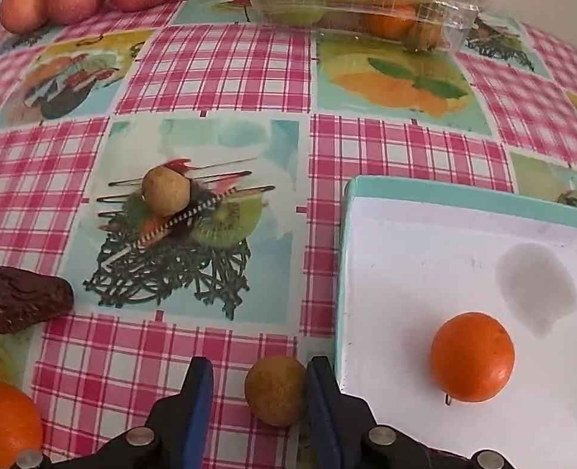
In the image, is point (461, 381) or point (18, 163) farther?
point (18, 163)

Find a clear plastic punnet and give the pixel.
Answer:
(455, 12)

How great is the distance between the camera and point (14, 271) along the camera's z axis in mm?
134

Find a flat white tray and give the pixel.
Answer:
[527, 245]

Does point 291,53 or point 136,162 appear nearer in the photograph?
point 136,162

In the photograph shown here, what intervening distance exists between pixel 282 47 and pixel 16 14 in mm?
304

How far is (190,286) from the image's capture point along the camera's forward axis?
15.8cm

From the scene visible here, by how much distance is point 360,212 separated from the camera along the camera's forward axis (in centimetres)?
16.6

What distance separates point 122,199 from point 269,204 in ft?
0.26

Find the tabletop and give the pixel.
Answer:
(210, 65)

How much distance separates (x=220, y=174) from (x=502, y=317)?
15.8cm

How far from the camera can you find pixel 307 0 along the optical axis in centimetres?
22.2

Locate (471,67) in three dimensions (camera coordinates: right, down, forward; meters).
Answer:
(0.150, -0.138, 0.249)

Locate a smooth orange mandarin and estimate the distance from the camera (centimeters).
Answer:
(3, 422), 9.6 centimeters

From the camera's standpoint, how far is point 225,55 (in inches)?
9.19

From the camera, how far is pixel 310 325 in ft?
0.50

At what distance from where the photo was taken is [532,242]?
0.17 meters

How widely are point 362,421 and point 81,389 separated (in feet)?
0.40

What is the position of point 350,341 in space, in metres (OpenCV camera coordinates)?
(0.026, 0.043, 0.145)

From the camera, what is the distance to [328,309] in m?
0.15

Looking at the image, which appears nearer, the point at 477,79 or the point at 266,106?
the point at 266,106
